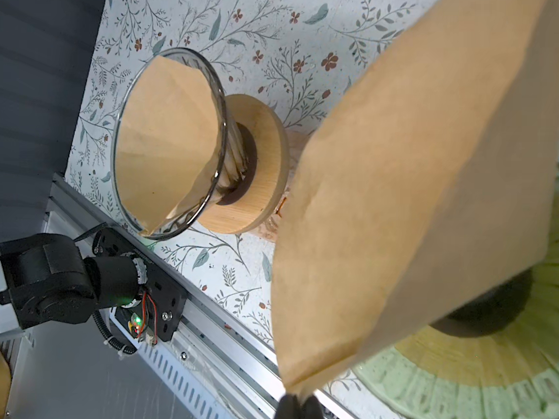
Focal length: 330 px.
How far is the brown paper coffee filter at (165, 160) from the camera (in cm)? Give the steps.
Real size ≈ 9.2 cm
Opposite edges: (157, 227), (179, 62)
Size in pixels = √((179 − 157)² + (227 − 62)²) = 166 px
Depth = focal length × real size ÷ size in pixels = 330 × 9.2 ÷ 166 = 18.3 cm
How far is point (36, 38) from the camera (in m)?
0.522
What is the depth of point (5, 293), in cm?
31.7
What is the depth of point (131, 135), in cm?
22.6
